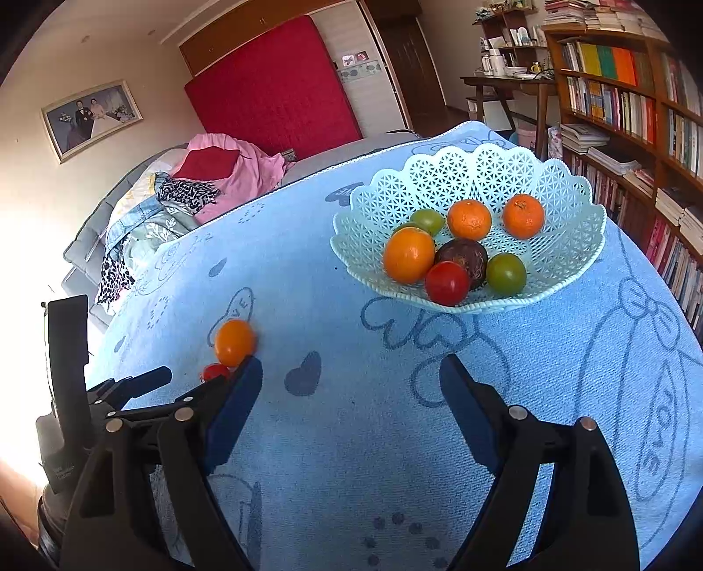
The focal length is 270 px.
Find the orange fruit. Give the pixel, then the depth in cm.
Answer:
[234, 341], 21.2 cm

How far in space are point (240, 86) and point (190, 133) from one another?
80.8 cm

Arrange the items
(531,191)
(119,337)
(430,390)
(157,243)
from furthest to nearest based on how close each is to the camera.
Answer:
1. (157,243)
2. (119,337)
3. (531,191)
4. (430,390)

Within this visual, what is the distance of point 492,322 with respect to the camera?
0.531ft

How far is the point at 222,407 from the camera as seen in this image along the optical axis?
0.08m

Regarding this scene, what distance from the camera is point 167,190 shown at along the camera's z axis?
1.19 meters

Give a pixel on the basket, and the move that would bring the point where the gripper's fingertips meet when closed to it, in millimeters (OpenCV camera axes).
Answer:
[440,176], offset (98, -157, 132)

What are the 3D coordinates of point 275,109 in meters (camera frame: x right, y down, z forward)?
(-0.823, -2.017, 2.492)

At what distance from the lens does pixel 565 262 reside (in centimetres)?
14.2

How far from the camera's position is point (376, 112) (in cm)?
275.4

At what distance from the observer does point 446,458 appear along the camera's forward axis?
11.9 centimetres

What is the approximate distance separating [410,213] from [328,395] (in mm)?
189

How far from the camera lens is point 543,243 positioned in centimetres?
17.9

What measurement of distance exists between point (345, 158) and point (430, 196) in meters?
1.68

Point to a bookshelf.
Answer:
[637, 110]

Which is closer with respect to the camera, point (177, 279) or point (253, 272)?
point (253, 272)

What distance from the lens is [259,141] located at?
8.996ft

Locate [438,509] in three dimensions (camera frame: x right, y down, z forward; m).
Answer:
(0.047, 0.116, 0.100)

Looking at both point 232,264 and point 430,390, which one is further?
point 232,264

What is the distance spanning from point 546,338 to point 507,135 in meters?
2.93
